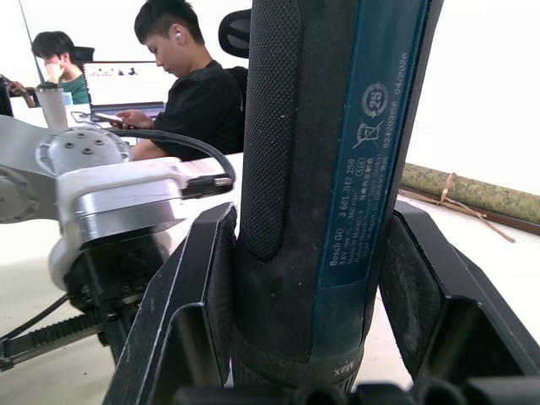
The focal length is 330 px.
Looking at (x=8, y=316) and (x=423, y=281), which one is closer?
(x=423, y=281)

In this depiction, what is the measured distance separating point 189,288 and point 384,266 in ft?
0.15

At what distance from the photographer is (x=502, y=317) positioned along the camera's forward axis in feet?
0.18

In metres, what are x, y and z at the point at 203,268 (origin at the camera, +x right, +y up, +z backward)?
(-0.013, -0.013, -0.064)

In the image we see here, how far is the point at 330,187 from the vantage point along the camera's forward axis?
6.3 cm

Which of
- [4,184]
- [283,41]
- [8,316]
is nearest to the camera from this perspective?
[283,41]

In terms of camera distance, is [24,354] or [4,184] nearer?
[24,354]

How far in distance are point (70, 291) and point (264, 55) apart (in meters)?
0.16

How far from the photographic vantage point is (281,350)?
0.258 ft

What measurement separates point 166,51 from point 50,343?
1076mm

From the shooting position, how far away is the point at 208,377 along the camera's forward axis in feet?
0.21

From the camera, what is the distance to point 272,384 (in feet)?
0.27

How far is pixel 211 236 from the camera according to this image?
72 millimetres

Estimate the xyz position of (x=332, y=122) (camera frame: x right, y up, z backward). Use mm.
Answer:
(11, 14, -60)

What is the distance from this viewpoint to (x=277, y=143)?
0.07 meters

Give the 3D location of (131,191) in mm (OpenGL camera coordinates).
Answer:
(-57, 4, -135)

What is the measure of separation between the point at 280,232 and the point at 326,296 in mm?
18

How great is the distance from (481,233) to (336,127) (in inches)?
18.64

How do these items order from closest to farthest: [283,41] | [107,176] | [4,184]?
[283,41] → [107,176] → [4,184]

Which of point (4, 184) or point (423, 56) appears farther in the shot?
point (4, 184)

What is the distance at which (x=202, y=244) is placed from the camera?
0.07m

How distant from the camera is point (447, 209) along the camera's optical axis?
0.52m

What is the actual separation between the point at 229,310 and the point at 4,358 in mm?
132
